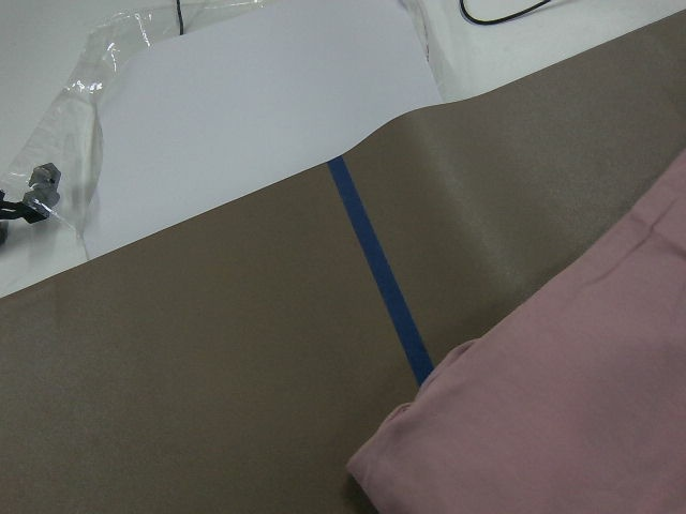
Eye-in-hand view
Question: In three-dimensional space, how far apart are pixel 615,245 and pixel 145,324?
1) 17.0 centimeters
2) 38.6 centimeters
3) 25.6 centimeters
4) 58.2 centimeters
Answer: 3

Question: In three-dimensional space, how far apart are pixel 248,145 and pixel 122,165?
1) 7.0 centimeters
2) 13.5 centimeters
Answer: 2

Question: In three-dimensional space, how far apart are pixel 164,450 and pixel 322,195?
1) 16.3 centimeters
2) 23.3 centimeters
3) 8.0 centimeters
4) 11.4 centimeters
Answer: 1

Question: In this picture, how far from the camera is pixel 164,450?
1) 15.4 centimeters
2) 25.3 centimeters
Answer: 2

Question: Depth of pixel 571,377 from the viewer?
1) 89.5 centimeters
2) 22.3 centimeters
3) 44.7 centimeters
4) 11.1 centimeters
Answer: 2

Question: Please report the distance between the lens and pixel 122,165.
1) 29.4 centimeters
2) 49.8 centimeters
Answer: 2

Question: Distance of pixel 615,245 from the lens?
1) 24.5 centimeters
2) 52.3 centimeters
Answer: 1

